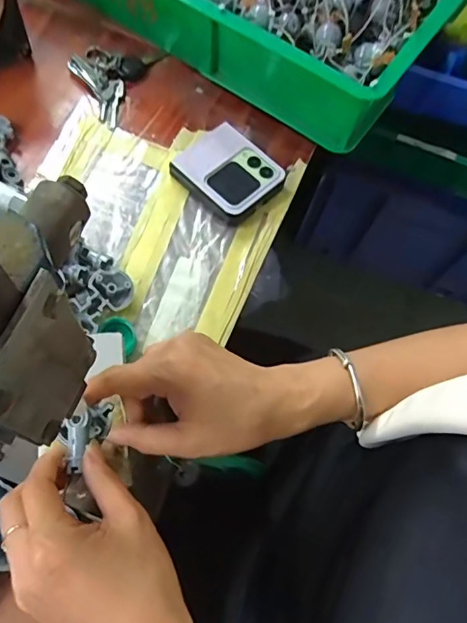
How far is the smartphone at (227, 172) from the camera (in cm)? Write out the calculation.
Edge pixels: (192, 141), (265, 201)
True span parallel to the image plane ≈ 9.0 cm
Span in the image = √((265 - 192)² + (201 - 141)²) = 94 px
Focal length ≈ 470 px
Depth = focal length · true span / span in the image = 470 · 9.0 / 94 = 45.0 cm
